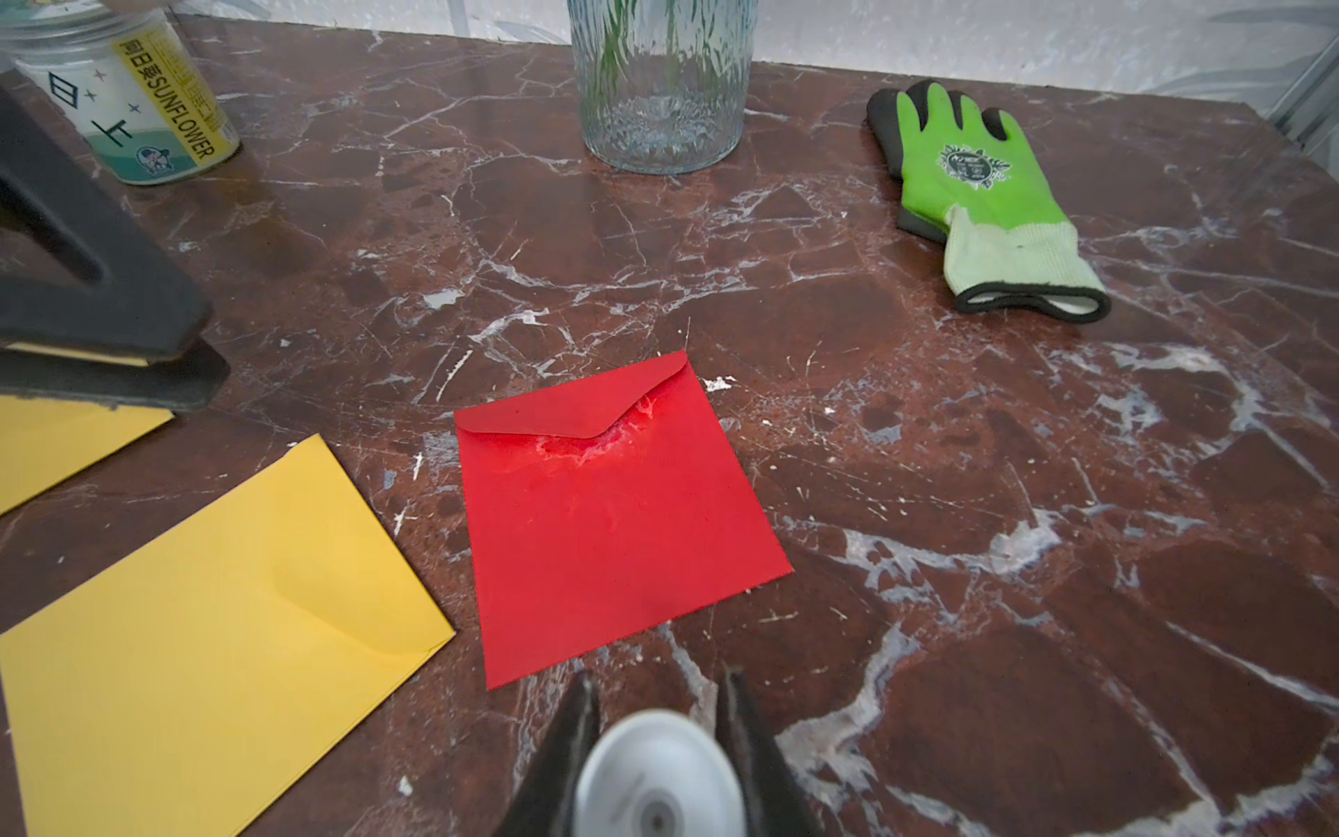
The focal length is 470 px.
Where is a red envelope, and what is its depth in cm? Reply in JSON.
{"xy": [621, 530], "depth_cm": 17.8}
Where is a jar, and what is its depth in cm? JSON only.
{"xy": [109, 62], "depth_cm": 28.0}
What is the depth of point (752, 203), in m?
0.314
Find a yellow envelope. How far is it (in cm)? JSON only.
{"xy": [188, 678], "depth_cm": 15.1}
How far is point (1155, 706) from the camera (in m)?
0.149
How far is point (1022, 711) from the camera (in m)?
0.148
